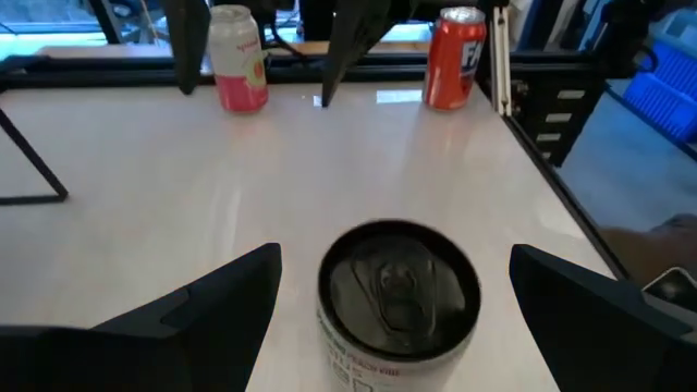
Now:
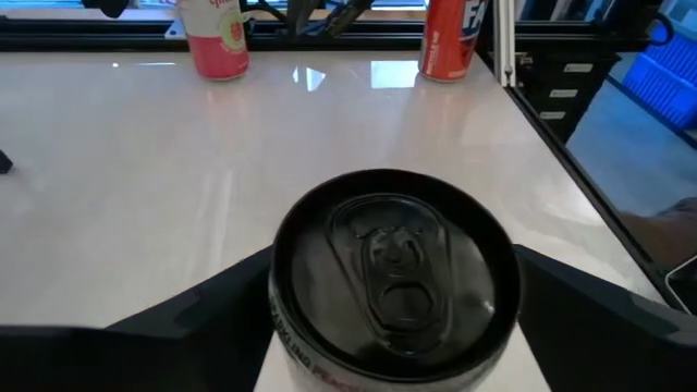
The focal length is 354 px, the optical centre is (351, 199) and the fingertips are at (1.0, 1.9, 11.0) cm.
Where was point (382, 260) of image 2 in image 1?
[389, 285]
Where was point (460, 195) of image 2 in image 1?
[444, 241]
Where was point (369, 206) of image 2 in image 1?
[380, 246]
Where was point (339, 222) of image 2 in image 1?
[360, 258]
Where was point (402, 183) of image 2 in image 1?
[405, 228]
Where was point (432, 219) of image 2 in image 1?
[424, 256]
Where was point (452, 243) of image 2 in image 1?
[437, 273]
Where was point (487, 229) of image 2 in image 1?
[462, 264]
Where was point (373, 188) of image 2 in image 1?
[384, 233]
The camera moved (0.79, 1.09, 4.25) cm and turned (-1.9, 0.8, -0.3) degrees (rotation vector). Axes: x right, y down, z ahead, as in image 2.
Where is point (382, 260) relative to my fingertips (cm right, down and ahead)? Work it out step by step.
Same point in image 1: (389, 285)
Lens distortion: small, but the shift is too small to rely on once the turn is undone
Depth ≈ 8.5 cm
Right of the camera = (x - centre x) * depth / focal length = (382 - 351) * 8.5 / 354 = 0.7 cm
Down from the camera = (y - centre y) * depth / focal length = (260 - 199) * 8.5 / 354 = 1.5 cm
Offset = (right, down, depth) - fingertips = (0.7, 1.5, 8.5) - (1.0, 1.9, 11.0) = (-0.3, -0.4, -2.5) cm
Between the fingers? maybe
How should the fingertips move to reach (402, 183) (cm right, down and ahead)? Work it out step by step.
Same point in image 1: (405, 228)
Lens distortion: small
Without the rotation = (405, 228) rotated by (1.9, -0.8, 0.3) degrees = (400, 216)
Disparity in y = 216 - 183 = 33 px
Pixels from centre = 216 - 199 = 17 px
Depth = (focal length * move down - pixels from centre * move ahead) / disparity = (354 * 1.09 - 17 * 4.25) / 33 = (385.86 - 72.25) / 33 = 313.61 / 33 = 9.5 cm
Right of the camera = (x - centre x) * depth / focal length = (402 - 351) * 9.5 / 354 = 1.4 cm
Down from the camera = (y - centre y) * depth / focal length = (183 - 199) * 9.5 / 354 = -0.4 cm
Offset = (right, down, depth) - fingertips = (1.4, -0.4, 9.5) - (1.0, 1.9, 11.0) = (0.4, -2.3, -1.5) cm
Between the fingers? no
